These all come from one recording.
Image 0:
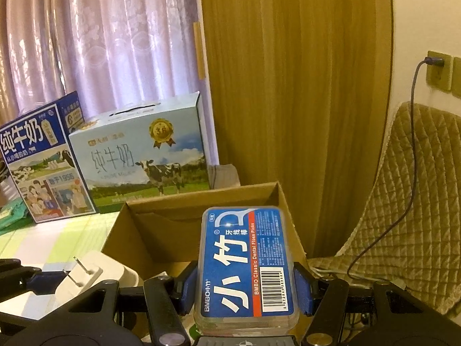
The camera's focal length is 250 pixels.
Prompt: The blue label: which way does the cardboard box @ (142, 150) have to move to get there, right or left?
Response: right

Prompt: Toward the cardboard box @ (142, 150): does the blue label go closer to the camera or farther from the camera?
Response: farther

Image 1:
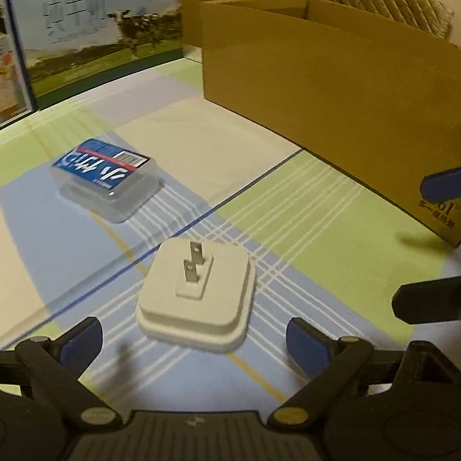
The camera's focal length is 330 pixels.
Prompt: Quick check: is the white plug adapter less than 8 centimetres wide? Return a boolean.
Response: true

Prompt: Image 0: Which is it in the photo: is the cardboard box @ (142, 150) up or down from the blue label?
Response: up

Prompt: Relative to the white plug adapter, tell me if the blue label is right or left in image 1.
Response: left

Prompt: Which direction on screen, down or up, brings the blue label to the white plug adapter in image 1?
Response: down

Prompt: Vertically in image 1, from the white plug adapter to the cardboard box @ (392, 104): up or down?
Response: up

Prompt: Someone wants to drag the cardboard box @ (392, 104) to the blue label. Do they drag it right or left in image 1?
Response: left

